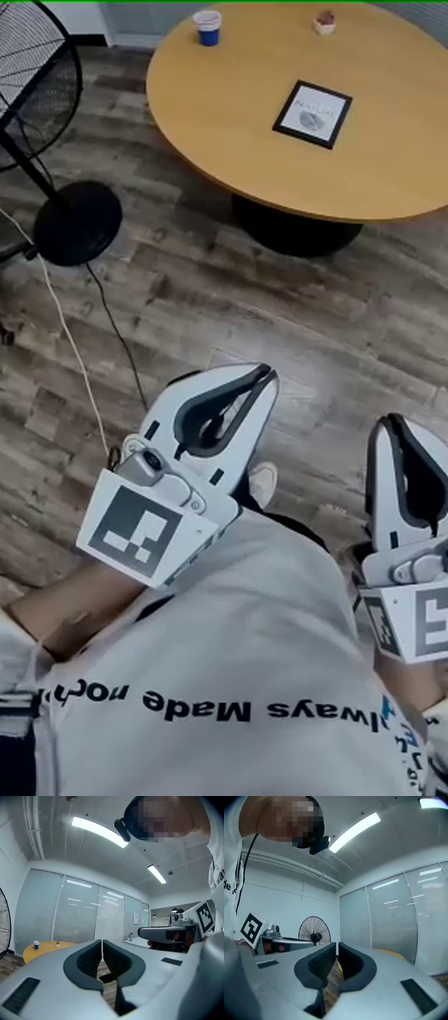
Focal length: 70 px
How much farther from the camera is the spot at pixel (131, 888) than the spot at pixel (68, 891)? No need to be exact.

The spot at pixel (131, 888) sits 1.6m further back.

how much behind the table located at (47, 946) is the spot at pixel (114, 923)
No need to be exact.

by 1.5m

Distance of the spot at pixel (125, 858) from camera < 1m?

Nope

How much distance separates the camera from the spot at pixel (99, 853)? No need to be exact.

Its depth is about 2.0m.

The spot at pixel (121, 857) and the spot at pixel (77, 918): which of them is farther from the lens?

The spot at pixel (121, 857) is more distant.

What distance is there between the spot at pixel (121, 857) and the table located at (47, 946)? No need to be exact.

3.3m

